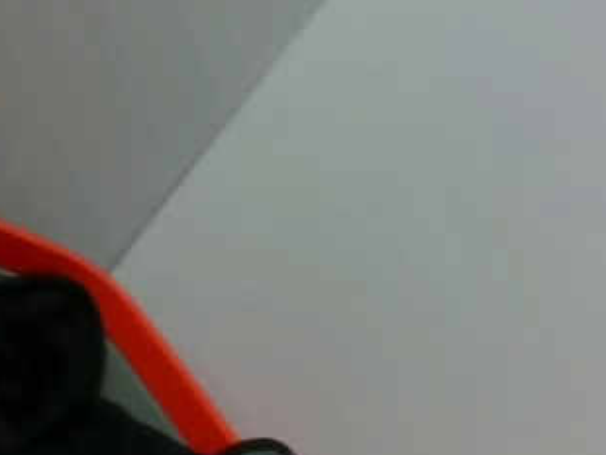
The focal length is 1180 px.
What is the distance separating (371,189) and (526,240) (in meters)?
0.118

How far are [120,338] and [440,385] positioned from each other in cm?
20.1

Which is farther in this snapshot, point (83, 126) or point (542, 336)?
point (83, 126)

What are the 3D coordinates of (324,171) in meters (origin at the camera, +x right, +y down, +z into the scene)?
(0.013, -0.034, 0.728)

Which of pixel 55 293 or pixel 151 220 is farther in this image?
pixel 151 220

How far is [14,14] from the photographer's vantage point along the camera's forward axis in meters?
0.705

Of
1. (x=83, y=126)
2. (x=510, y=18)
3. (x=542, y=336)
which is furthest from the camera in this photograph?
(x=83, y=126)

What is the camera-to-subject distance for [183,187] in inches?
32.20

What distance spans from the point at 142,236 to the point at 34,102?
13.4 centimetres

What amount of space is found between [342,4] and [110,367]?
27.6 cm

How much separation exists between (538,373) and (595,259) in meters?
0.061

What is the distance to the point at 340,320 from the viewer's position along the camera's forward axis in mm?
675

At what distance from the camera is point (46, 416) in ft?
2.156

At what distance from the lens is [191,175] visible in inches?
32.11

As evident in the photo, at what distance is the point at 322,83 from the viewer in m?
0.758

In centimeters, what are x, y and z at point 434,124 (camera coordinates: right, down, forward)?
(7.5, -5.9, 67.9)

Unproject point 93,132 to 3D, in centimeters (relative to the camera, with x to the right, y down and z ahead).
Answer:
(-13.7, -6.2, 77.2)

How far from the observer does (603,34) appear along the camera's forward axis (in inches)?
24.40

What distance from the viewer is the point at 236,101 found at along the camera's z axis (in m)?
0.801

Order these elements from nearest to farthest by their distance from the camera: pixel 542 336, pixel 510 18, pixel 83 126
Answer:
pixel 542 336 < pixel 510 18 < pixel 83 126

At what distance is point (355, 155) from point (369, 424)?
0.167m

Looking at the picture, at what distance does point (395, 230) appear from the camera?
2.200ft

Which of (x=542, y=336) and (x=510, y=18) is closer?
(x=542, y=336)
